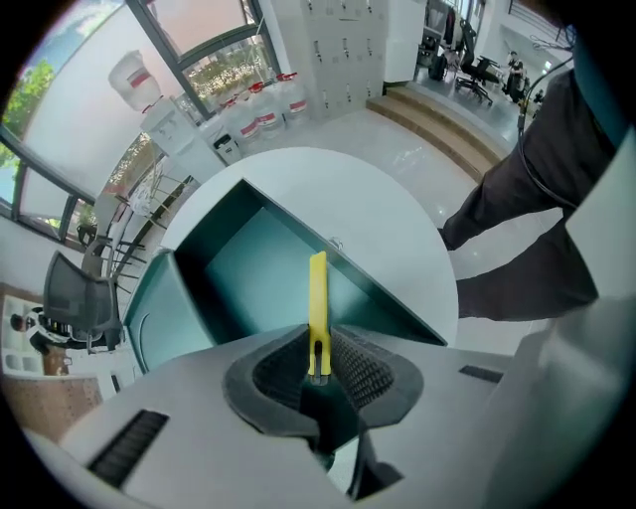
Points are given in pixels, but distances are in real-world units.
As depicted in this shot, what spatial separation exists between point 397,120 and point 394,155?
2.256ft

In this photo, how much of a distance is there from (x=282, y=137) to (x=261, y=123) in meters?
0.29

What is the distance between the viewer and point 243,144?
1411 mm

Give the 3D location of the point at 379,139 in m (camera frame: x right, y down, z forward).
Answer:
(0.612, -1.141, 1.250)

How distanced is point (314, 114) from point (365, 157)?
0.95 m

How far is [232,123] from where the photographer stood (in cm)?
116.6

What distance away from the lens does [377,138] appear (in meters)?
1.26

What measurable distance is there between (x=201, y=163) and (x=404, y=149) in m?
2.05

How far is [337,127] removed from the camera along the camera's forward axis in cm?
139.2

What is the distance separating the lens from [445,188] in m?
0.97

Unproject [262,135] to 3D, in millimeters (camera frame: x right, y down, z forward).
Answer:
(-667, -1393, 1465)

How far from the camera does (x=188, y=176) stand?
1.46 meters

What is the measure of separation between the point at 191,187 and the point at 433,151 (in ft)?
9.23

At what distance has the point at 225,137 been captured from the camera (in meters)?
1.36

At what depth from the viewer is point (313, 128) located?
1444 millimetres

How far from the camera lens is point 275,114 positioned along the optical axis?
1.31 metres

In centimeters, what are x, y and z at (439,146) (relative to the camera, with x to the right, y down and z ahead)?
(119.1, -104.1, 105.0)

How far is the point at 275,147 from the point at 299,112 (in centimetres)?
55.9
